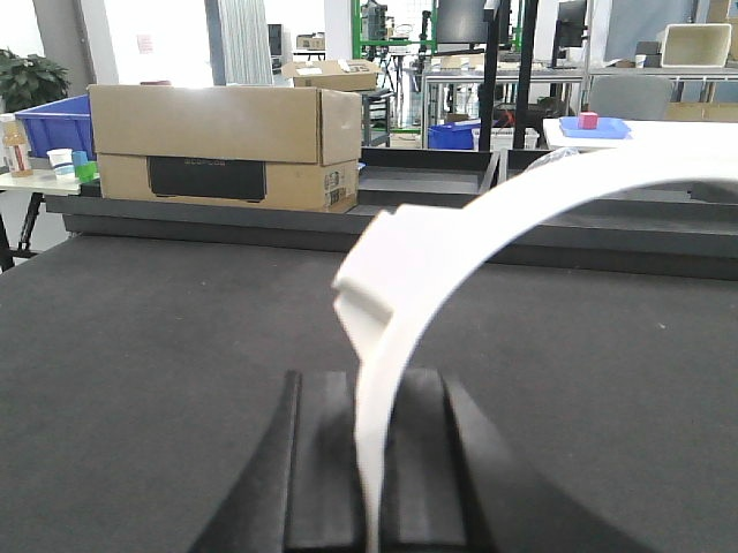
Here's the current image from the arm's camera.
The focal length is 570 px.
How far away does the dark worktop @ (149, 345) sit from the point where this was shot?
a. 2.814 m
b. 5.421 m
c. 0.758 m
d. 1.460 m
c
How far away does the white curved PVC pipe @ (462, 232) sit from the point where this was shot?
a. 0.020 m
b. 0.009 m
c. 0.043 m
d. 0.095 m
d
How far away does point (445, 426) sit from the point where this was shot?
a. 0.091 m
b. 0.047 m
a
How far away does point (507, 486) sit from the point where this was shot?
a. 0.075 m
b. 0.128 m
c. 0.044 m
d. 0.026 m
a
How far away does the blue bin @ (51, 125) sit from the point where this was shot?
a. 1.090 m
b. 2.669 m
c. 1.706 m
c
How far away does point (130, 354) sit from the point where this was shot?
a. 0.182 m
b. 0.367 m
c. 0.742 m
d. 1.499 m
c
